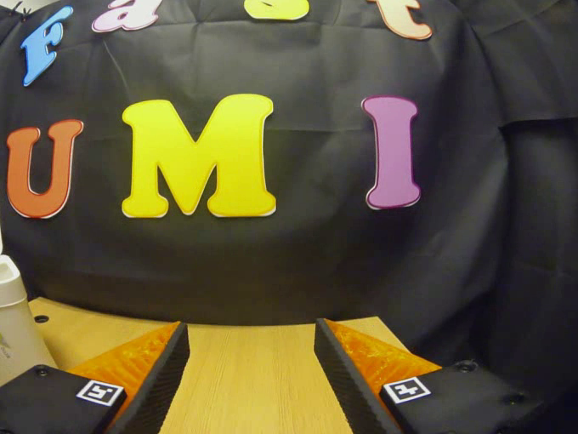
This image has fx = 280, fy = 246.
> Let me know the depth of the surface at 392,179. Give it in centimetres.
61.4 cm.
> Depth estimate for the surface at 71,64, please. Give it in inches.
18.0 in.
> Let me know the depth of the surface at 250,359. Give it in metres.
0.534 m.
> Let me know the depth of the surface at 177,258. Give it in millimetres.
579 mm.
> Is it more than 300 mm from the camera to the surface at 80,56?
Yes.
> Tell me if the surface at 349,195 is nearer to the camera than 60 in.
Yes.
